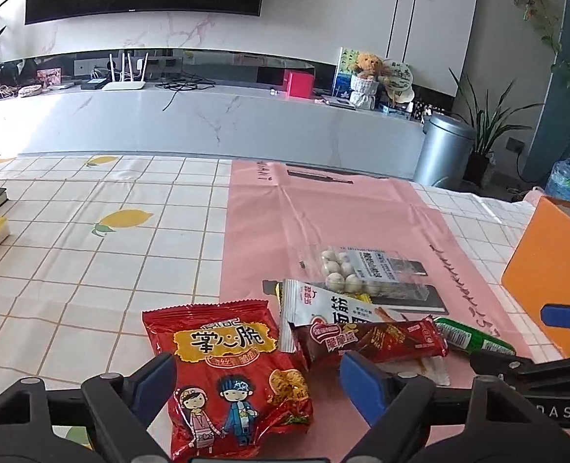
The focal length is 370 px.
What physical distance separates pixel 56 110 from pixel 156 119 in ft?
1.689

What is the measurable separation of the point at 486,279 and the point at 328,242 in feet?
0.631

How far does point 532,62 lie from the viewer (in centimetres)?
177.7

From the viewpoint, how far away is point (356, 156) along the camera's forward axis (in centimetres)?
176.8

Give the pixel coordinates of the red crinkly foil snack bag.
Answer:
[236, 376]

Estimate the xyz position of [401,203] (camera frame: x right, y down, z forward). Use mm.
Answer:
(163, -42, 491)

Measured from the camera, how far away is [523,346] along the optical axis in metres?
0.284

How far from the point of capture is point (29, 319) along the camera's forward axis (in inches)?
8.58

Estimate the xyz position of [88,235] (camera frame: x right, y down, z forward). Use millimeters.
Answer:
(-192, 0, 321)

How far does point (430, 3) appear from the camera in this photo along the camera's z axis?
159.0 cm

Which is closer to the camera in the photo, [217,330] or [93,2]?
[217,330]

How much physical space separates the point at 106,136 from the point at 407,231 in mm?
1549

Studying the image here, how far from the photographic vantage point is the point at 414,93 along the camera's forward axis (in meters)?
1.779

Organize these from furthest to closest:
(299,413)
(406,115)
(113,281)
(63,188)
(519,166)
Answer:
(519,166) > (406,115) > (63,188) > (113,281) > (299,413)

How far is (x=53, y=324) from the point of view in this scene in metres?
0.221

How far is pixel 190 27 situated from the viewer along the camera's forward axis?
1.561 metres

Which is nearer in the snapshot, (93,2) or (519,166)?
(93,2)

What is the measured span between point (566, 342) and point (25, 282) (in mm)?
513
